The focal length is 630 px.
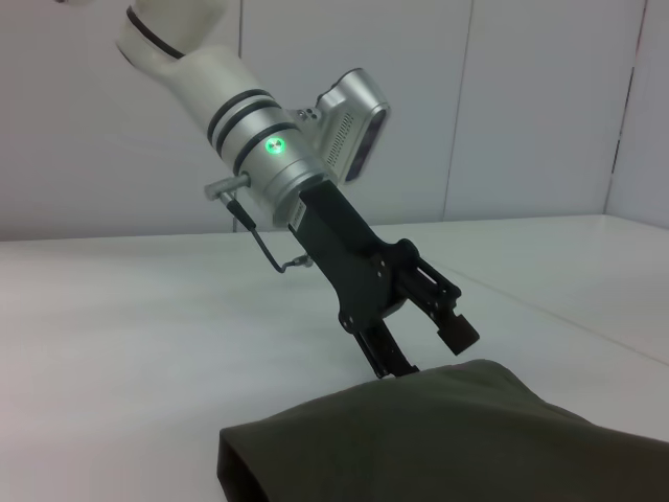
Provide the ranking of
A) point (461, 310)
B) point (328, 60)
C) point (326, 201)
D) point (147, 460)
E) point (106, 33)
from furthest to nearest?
point (328, 60)
point (106, 33)
point (461, 310)
point (326, 201)
point (147, 460)

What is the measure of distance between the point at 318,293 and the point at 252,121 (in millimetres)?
250

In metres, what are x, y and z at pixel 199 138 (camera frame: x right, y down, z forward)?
(-0.197, -0.159, 0.884)

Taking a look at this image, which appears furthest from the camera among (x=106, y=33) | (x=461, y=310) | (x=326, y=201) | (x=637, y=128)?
(x=637, y=128)

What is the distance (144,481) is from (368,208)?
75.0cm

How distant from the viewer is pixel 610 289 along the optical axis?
2.581ft

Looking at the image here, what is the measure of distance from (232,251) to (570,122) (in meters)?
0.730

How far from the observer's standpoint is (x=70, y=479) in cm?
33.9

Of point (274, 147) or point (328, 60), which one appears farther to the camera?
point (328, 60)

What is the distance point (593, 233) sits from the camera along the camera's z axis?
44.36 inches

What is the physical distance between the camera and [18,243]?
77.0cm

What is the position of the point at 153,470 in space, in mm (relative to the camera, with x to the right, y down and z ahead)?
(-104, 121, 354)

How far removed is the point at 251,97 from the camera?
0.485m

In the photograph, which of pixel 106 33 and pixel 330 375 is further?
pixel 106 33

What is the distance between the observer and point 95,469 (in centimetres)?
35.1

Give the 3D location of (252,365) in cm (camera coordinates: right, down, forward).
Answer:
(-6.8, 8.8, 49.2)

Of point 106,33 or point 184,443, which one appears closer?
point 184,443

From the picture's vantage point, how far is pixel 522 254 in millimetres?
934

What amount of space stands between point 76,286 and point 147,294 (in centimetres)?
7.3

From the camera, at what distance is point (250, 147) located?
47.5cm

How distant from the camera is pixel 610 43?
46.74 inches

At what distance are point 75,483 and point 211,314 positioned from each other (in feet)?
0.870

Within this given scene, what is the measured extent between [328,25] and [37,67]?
1.298 ft
